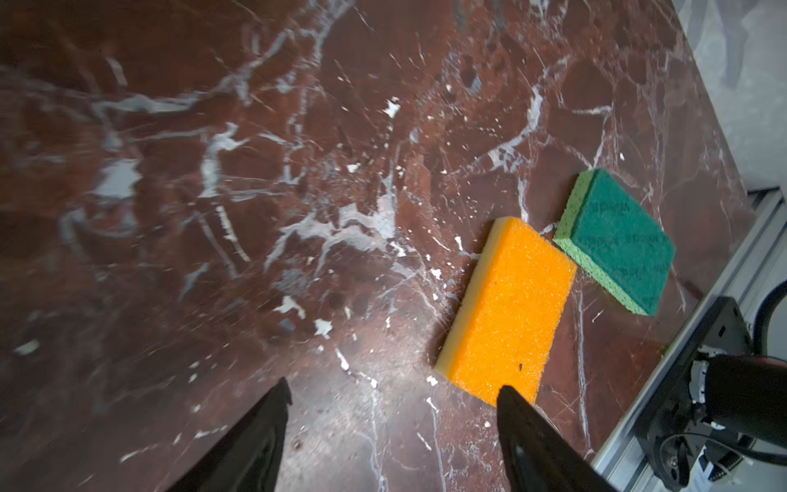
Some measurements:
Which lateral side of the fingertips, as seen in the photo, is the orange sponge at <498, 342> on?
right

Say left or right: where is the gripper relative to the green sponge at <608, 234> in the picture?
left

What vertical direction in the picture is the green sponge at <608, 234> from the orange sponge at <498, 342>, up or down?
up

